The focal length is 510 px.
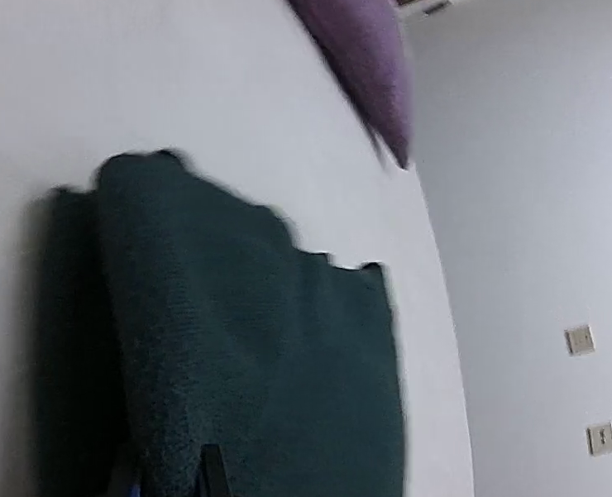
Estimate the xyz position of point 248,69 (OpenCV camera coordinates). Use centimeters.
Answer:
(-3.8, -13.9, 37.6)

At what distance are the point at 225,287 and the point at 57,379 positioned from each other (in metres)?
0.06

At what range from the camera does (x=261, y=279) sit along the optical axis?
0.17m

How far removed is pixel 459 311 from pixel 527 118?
0.90 m

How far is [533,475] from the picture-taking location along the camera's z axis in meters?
1.40

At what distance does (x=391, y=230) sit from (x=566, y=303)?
1.25m

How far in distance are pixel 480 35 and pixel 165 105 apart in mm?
2483

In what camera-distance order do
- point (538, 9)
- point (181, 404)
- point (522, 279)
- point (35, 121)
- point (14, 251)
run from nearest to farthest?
point (181, 404) < point (14, 251) < point (35, 121) < point (522, 279) < point (538, 9)

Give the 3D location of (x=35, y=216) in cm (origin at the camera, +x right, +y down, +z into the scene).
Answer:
(-8.2, -1.2, 14.1)

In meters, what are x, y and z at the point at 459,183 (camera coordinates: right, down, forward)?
(0.633, -0.273, 2.002)

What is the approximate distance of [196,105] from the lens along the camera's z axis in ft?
0.89

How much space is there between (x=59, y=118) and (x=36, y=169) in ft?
0.09

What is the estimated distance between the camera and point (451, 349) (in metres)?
0.85

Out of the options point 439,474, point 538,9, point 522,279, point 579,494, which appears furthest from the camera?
point 538,9

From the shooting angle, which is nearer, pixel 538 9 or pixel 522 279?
pixel 522 279

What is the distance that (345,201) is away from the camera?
50.4 cm

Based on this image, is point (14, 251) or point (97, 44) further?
point (97, 44)

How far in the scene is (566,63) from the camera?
2.02 metres

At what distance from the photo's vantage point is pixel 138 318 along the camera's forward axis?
0.12 metres

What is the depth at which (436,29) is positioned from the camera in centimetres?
241.9

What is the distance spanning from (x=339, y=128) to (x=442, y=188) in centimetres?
152.3

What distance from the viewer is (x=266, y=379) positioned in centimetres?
15.7

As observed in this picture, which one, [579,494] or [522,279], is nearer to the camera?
[579,494]
